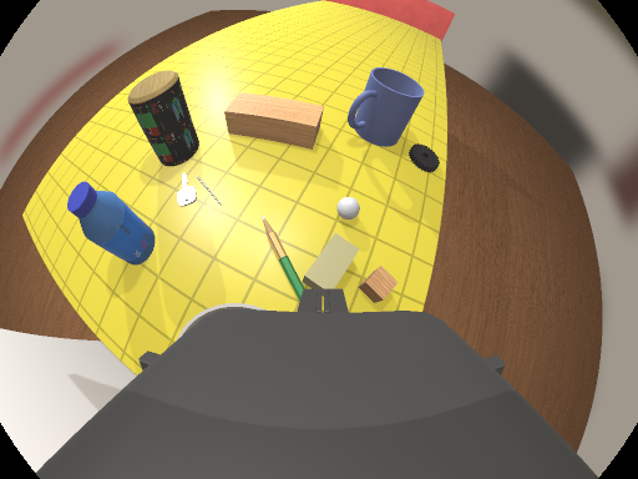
### Hey, which is nearer the camera, the bottle seen at x=111, y=223 or the key seen at x=186, y=193? Use a full sentence.
Out of the bottle seen at x=111, y=223 and the key seen at x=186, y=193, closest to the camera is the bottle.

### Distance of the can seen at x=165, y=117 from the lens? I need it in inches. Use a full sentence.
The depth at the can seen at x=165, y=117 is 7.5 inches.

### What depth does the camera see the block seen at x=330, y=263 at? I need it in inches. Use a full sentence.
The depth of the block seen at x=330, y=263 is 8.5 inches.

### Tell me which of the ball seen at x=348, y=207 and point x=450, y=134 is more distant from the lens. Use a full sentence.
Between the ball seen at x=348, y=207 and point x=450, y=134, the more distant from the lens is point x=450, y=134.

### closest to cam between point x=396, y=206 and the pencil seen at x=284, y=260? Use a full sentence.
For point x=396, y=206 versus the pencil seen at x=284, y=260, closer to the camera is the pencil seen at x=284, y=260.

### Please tell me the depth of point x=147, y=228 as seen from the camera. I need it in inches. Use a full sentence.
Point x=147, y=228 sits 8.3 inches from the camera.

### How far back from the lens is point x=489, y=290? I need it in inches. Use a full sentence.
From where the picture was taken, point x=489, y=290 is about 47.2 inches away.

